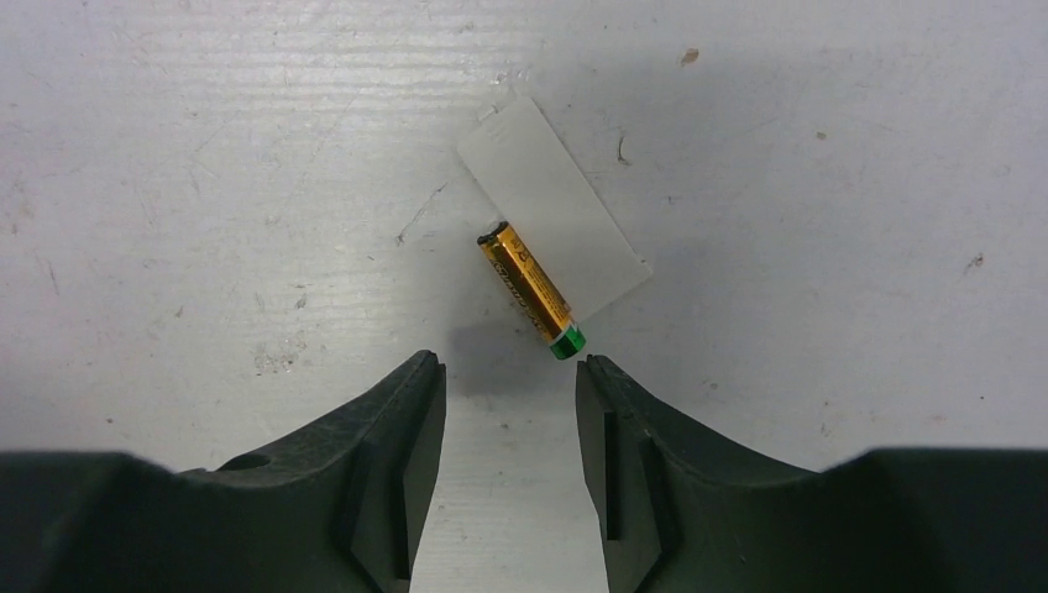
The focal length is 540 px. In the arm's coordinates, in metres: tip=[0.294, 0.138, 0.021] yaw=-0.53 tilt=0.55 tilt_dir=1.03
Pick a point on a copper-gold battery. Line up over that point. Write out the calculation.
Copper-gold battery: pixel (529, 284)
Going straight down, the gripper lands at: (509, 341)
Gap right in the picture ≈ 0.005 m
Gap up in the picture ≈ 0.021 m
Picture right, in the arm's axes = (cos(yaw), sin(yaw)) = (cos(-0.53), sin(-0.53)) = (0.863, -0.506)
Picture up, in the arm's axes = (-sin(yaw), cos(yaw)) = (0.506, 0.863)
Move = gap right × picture right + gap up × picture up = 0.005 × (0.863, -0.506) + 0.021 × (0.506, 0.863) = (0.015, 0.016) m
Goal = tip + move = (0.294, 0.138) + (0.015, 0.016) = (0.309, 0.154) m
Distance to move = √(0.015² + 0.016²) = 0.022 m
Already lined up (within 0.02 m)? 0.022 ≥ 0.02, so no
